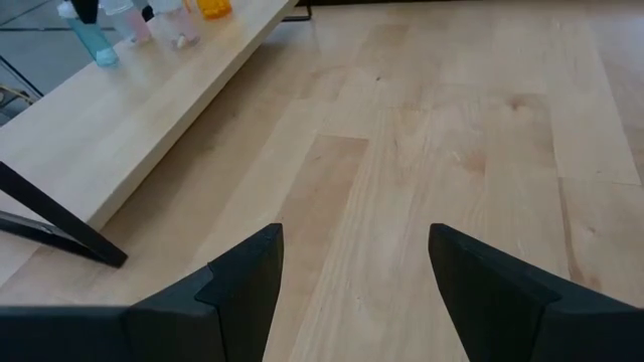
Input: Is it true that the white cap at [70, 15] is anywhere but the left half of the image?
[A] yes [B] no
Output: [B] no
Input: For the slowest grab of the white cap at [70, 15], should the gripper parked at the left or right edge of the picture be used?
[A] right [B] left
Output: [A] right
